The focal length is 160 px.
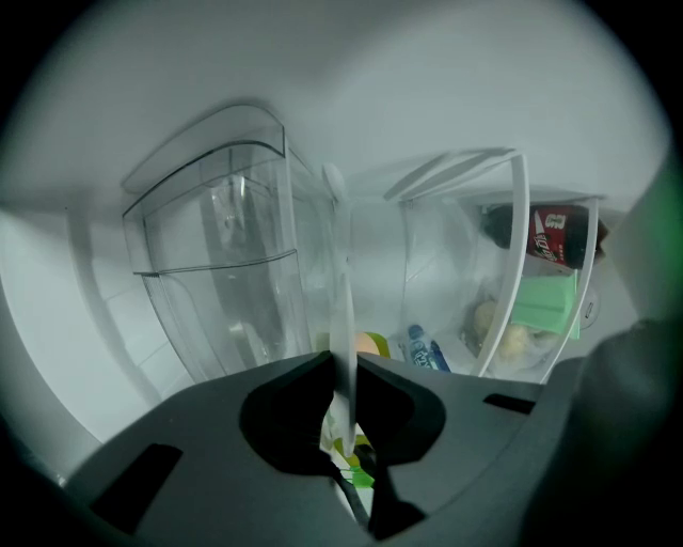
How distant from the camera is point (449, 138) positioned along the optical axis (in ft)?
0.25

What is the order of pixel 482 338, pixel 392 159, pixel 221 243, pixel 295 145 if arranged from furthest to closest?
pixel 482 338 → pixel 392 159 → pixel 295 145 → pixel 221 243

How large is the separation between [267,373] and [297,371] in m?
0.01

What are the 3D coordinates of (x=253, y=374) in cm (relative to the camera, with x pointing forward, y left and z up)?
(6.6, 4.2, -5.0)

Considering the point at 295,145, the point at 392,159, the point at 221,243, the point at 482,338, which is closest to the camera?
the point at 221,243

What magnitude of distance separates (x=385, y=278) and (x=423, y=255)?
0.352ft

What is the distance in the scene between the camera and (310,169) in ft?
0.45

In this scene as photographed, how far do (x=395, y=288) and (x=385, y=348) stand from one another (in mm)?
152

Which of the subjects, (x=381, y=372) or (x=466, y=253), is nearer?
(x=381, y=372)

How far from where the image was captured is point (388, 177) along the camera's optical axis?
0.589 ft

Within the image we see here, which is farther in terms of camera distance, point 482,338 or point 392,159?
point 482,338

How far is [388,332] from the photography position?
441mm

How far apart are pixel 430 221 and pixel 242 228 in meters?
0.39

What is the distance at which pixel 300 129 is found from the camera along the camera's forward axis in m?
0.07

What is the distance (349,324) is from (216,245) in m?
0.08

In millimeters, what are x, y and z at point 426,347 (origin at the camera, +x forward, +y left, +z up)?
(322, -197, -169)

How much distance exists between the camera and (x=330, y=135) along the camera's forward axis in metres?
0.08

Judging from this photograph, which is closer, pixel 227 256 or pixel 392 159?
pixel 227 256

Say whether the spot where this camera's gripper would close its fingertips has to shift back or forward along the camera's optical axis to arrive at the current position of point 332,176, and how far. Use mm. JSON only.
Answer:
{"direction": "forward", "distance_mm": 56}

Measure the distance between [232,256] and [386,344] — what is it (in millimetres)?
351

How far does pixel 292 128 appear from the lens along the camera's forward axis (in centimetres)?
7.1

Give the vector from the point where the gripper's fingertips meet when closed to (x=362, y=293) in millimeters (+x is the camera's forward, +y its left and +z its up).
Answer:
(299, -50, 2)

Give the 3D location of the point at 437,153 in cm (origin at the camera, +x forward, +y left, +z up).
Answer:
(10.3, -8.1, 10.0)

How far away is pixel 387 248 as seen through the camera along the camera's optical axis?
36.9 cm

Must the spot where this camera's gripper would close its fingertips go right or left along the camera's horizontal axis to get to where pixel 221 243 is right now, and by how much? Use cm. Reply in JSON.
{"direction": "left", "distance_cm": 6.4}

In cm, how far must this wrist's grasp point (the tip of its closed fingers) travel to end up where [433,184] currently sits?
21.8

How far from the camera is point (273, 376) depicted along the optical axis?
0.07 m
